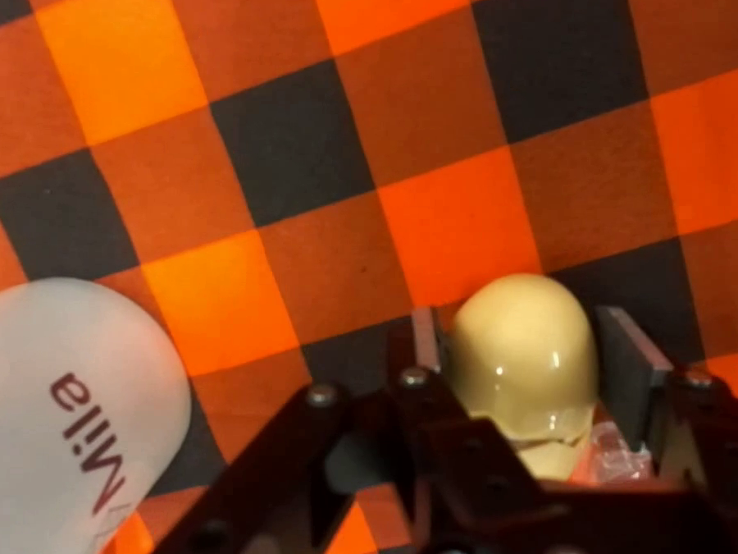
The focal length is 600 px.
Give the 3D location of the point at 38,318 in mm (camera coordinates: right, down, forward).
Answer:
(-93, 12, 176)

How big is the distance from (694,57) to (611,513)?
130 millimetres

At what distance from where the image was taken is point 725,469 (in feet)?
0.29

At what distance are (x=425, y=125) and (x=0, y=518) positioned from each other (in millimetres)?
141

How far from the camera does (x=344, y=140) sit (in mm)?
181

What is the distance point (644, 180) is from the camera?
17.1 centimetres

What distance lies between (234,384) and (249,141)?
0.08m

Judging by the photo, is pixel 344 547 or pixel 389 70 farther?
pixel 344 547

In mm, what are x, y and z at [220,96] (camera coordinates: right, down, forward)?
(-44, -54, 184)

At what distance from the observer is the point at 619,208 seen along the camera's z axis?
174 mm

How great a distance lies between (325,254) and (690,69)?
118 millimetres

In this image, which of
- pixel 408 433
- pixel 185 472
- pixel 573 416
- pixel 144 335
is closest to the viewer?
pixel 408 433

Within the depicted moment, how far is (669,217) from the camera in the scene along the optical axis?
17.2 centimetres

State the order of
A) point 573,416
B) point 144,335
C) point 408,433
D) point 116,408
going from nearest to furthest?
point 408,433 → point 573,416 → point 116,408 → point 144,335

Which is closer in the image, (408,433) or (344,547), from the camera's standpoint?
(408,433)

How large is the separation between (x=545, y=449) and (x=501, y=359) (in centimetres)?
2.6

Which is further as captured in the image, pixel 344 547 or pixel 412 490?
pixel 344 547

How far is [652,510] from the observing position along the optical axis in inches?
3.57

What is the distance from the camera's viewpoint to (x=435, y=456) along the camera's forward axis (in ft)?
0.32

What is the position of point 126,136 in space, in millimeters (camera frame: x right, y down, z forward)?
(-75, -43, 191)

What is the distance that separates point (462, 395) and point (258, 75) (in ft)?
0.36

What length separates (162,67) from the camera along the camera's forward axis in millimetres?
184

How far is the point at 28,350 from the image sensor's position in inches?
6.40
